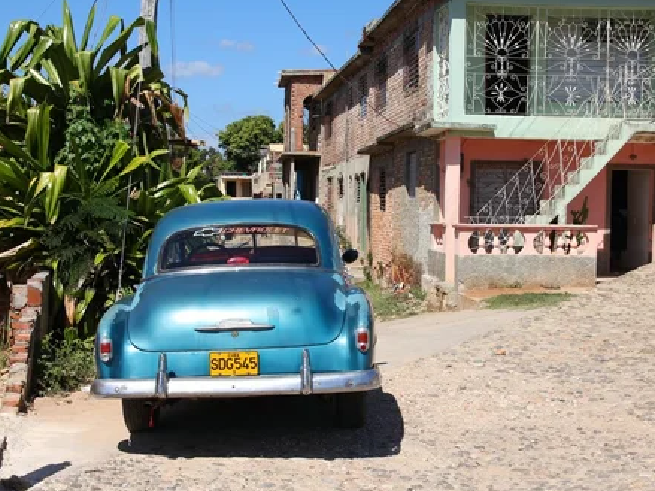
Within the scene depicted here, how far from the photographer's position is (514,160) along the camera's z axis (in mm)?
16095

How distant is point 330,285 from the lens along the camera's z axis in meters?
6.12

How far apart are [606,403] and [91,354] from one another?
4824mm

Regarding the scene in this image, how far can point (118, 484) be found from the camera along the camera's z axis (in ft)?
17.2

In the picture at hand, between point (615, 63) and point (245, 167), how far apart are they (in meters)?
57.5

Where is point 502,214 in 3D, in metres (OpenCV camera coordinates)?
(3.33, -0.60, 16.33)

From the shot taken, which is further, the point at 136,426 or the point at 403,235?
the point at 403,235

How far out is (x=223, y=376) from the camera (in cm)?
544

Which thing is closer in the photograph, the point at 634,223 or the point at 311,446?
the point at 311,446

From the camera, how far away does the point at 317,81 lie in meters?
35.3

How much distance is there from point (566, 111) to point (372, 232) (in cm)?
801

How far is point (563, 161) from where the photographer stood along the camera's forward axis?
16.2m

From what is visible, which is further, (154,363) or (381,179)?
(381,179)

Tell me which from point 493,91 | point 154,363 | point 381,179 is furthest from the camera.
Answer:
point 381,179

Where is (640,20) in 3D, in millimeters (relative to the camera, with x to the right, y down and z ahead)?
(5794, -4166, 15770)

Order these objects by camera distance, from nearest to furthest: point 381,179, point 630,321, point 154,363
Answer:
1. point 154,363
2. point 630,321
3. point 381,179

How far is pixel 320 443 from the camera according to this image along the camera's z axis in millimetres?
6107

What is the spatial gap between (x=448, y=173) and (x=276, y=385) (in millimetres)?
10293

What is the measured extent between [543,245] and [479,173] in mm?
2596

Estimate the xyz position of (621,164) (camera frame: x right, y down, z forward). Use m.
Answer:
(5.91, -1.62, 17.17)

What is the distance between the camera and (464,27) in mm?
15021

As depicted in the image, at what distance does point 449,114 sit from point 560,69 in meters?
2.49

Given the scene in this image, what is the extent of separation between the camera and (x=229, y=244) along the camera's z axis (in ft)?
23.2
